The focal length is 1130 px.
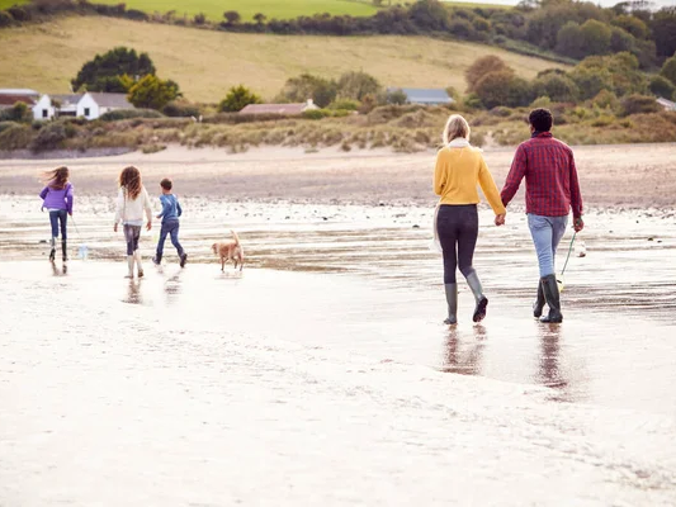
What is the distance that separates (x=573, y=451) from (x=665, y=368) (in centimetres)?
220

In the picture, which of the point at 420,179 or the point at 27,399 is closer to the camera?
the point at 27,399

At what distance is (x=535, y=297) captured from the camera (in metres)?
11.4

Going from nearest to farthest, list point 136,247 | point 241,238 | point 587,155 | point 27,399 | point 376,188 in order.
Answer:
point 27,399
point 136,247
point 241,238
point 376,188
point 587,155

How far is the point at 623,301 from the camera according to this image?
10720 millimetres

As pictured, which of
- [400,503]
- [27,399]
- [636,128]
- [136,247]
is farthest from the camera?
[636,128]

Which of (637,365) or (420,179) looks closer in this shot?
(637,365)

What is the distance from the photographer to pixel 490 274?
13.2 m

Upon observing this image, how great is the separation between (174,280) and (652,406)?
806 cm

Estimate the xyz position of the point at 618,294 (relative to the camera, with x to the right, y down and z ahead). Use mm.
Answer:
(2756, 405, 11166)

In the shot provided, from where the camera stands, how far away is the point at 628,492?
198 inches

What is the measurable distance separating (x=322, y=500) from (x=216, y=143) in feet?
182

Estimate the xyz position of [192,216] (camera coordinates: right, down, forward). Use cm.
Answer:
(-325, -83, 2528)

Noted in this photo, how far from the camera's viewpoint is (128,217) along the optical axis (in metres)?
14.5

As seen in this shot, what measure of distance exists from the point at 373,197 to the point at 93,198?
10.0 metres

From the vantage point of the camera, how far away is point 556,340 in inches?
349

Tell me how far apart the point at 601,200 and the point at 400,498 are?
21.3m

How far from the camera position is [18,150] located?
7693 cm

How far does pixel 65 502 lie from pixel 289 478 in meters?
1.04

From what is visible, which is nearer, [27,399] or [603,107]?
[27,399]

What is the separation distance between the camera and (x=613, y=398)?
6.81 m

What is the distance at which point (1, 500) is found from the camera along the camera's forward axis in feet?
17.0

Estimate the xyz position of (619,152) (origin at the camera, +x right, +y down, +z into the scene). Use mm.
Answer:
(9575, -3429, 38622)
